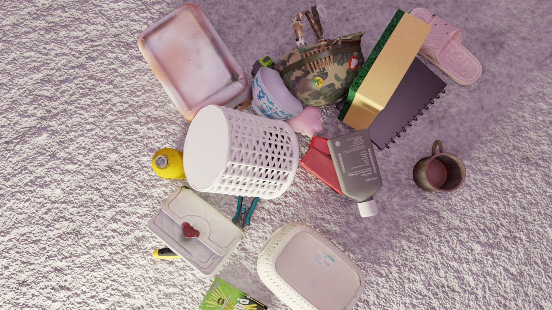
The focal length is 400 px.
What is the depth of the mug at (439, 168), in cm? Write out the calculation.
Endpoints: (422, 158), (457, 189)
Physical span ~ 10.9 cm
Span in pixels = sqrt((457 - 422)**2 + (189 - 158)**2) = 47 px
Distance from the camera = focal length * physical span / span in pixels = 400 * 10.9 / 47 = 92.8 cm
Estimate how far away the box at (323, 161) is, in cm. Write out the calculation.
Endpoints: (322, 137), (338, 193)
Physical span ~ 13.6 cm
Span in pixels = sqrt((338 - 322)**2 + (193 - 137)**2) = 58 px
Distance from the camera = focal length * physical span / span in pixels = 400 * 13.6 / 58 = 93.8 cm
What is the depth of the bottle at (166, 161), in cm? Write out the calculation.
Endpoints: (151, 163), (182, 163)
Physical span ~ 7.5 cm
Span in pixels = 182 - 151 = 31 px
Distance from the camera = focal length * physical span / span in pixels = 400 * 7.5 / 31 = 96.8 cm
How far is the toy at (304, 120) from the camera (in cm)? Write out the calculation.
Endpoints: (293, 130), (321, 111)
Physical span ~ 8.2 cm
Span in pixels = sqrt((321 - 293)**2 + (130 - 111)**2) = 34 px
Distance from the camera = focal length * physical span / span in pixels = 400 * 8.2 / 34 = 96.5 cm
